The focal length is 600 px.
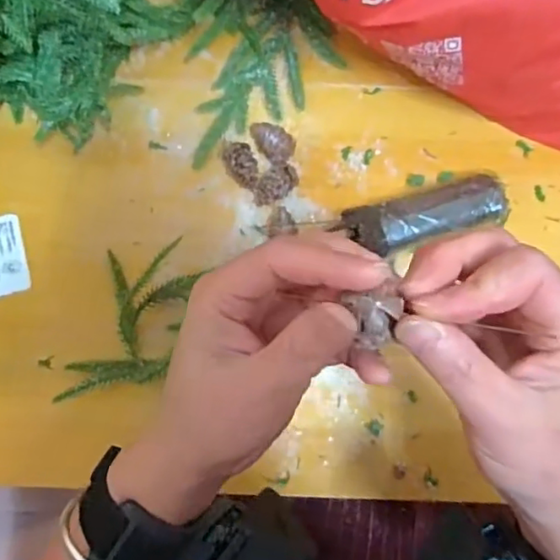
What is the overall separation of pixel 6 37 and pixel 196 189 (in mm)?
156

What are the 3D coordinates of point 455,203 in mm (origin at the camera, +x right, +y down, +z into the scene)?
(120, -52, 406)

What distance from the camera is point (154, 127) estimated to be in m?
0.45

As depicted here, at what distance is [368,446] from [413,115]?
24.3 centimetres

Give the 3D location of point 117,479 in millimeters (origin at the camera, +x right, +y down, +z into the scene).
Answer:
(-70, 85, 255)

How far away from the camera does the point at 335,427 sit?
39.6 centimetres

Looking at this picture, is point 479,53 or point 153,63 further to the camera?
point 153,63

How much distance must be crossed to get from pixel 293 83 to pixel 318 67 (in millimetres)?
24

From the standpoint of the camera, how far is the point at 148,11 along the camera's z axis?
0.43 metres

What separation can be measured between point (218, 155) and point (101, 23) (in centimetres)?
11.8

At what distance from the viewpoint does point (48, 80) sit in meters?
0.41

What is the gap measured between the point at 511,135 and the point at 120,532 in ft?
1.23

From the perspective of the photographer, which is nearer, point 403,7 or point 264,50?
point 403,7

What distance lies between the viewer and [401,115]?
1.466 feet

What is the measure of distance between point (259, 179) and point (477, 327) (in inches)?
8.79

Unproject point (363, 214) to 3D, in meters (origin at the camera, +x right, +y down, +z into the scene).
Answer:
(0.057, -0.045, 0.409)

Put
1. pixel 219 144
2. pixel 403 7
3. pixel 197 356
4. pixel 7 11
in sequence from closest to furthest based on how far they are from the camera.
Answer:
1. pixel 197 356
2. pixel 403 7
3. pixel 7 11
4. pixel 219 144

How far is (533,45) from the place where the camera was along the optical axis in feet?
1.16

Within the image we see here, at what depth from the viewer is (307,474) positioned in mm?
390

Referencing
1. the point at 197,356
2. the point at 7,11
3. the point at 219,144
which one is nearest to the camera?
the point at 197,356

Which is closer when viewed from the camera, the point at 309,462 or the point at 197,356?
the point at 197,356

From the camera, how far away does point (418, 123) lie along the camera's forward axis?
446 mm

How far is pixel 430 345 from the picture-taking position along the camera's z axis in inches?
8.01
